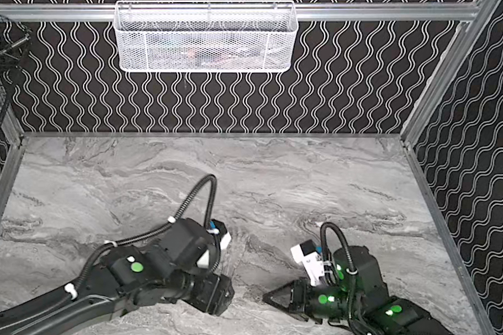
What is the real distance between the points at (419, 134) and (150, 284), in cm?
103.3
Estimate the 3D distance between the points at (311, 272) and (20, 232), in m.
0.695
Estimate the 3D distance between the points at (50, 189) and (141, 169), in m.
0.245
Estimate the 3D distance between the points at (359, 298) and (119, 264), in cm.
37.7
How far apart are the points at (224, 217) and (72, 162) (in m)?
0.460
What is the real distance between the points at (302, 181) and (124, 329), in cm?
59.6
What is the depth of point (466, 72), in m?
1.015
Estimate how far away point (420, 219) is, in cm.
104.8
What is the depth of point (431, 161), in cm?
114.5
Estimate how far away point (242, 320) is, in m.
0.882
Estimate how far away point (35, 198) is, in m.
1.078
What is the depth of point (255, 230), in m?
1.021
